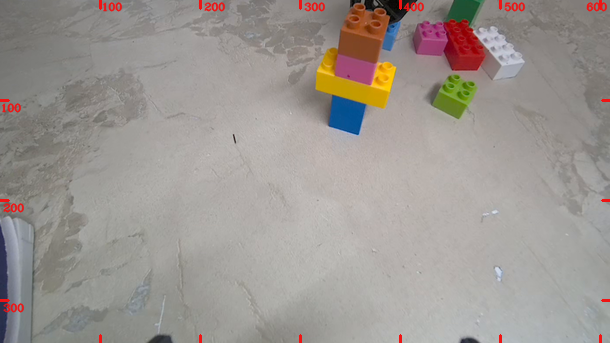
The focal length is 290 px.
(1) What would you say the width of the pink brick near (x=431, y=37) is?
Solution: 0.040 m
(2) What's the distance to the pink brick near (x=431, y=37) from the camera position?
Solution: 0.345 m
